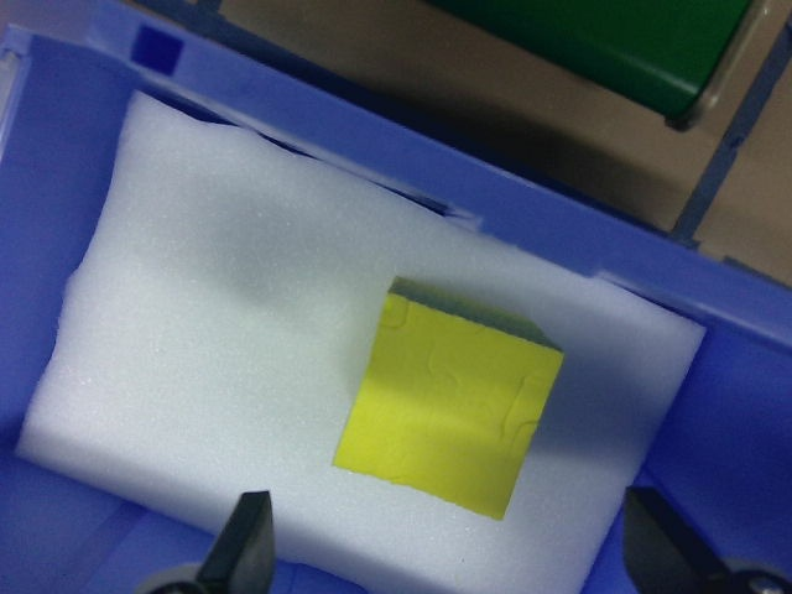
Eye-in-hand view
I'm about to grab the yellow foam cube. How wide is it in mm? No need to be exact. Approx. 59 millimetres
I want to know how far the yellow foam cube is from the camera. Measure in mm. No need to be exact. Approx. 191 millimetres
